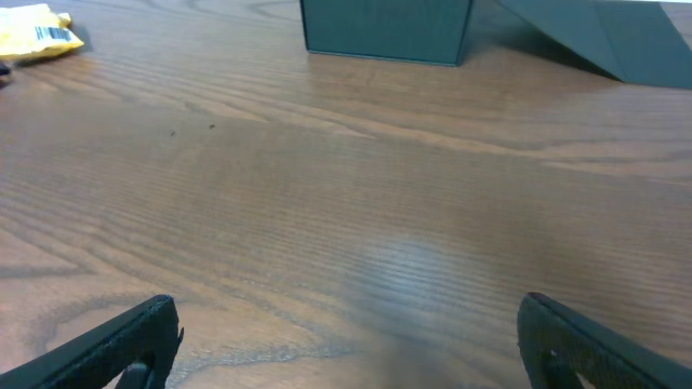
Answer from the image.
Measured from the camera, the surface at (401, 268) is 24 centimetres away.
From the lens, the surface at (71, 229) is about 27 centimetres away.
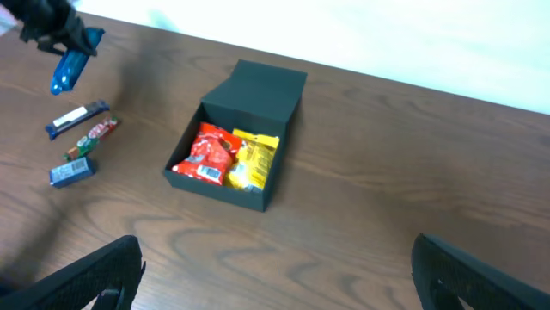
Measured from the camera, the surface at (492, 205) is 58 centimetres away.
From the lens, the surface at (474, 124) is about 69 centimetres away.
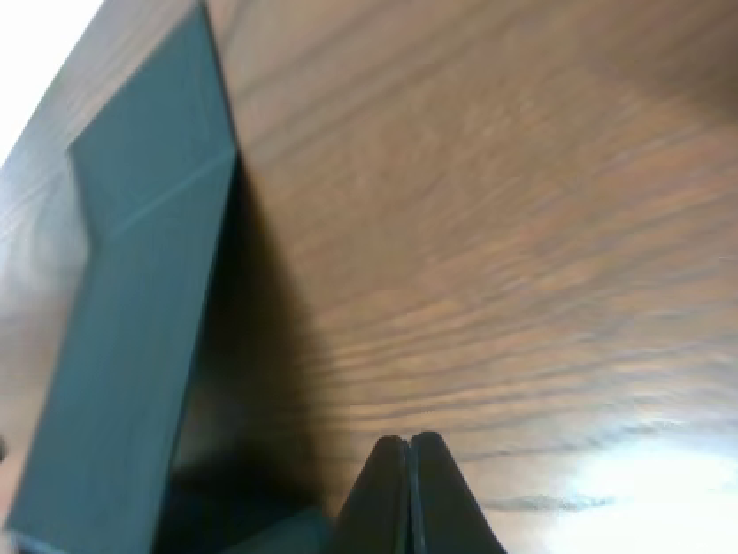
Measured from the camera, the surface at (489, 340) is 18 centimetres away.
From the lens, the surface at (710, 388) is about 13 centimetres away.
